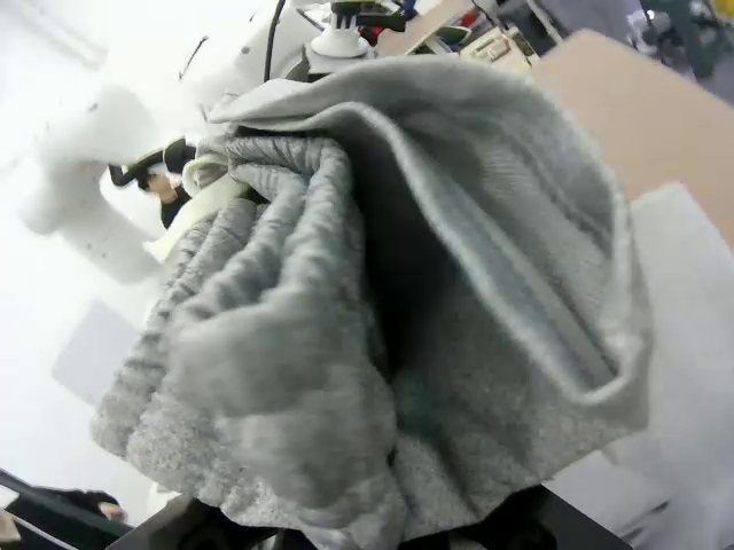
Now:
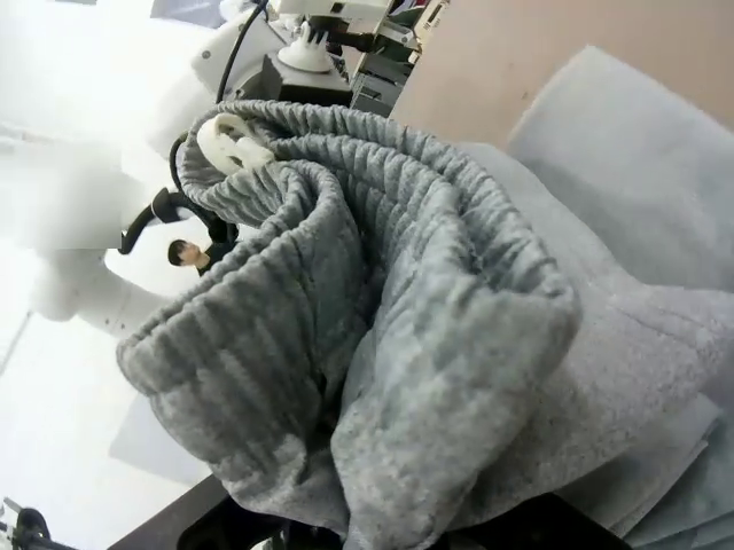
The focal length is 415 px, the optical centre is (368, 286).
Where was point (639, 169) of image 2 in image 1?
[689, 299]
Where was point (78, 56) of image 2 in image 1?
out of view
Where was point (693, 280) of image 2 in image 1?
[708, 395]
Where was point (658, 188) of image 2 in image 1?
[700, 320]
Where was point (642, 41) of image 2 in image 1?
[722, 200]
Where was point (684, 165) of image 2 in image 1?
[724, 312]
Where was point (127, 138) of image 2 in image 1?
[140, 51]
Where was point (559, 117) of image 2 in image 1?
[632, 226]
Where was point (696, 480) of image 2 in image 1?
[679, 532]
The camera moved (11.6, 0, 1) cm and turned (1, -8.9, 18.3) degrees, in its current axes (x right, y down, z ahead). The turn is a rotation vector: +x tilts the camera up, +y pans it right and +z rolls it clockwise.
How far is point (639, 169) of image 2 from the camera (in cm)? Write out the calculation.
In image 1: (689, 299)
Lens distortion: too large to triangulate
Depth by eye ≈ 20.2 cm
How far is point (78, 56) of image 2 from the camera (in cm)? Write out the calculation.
In image 1: out of view, so can't triangulate
Depth by eye ≈ 265.4 cm
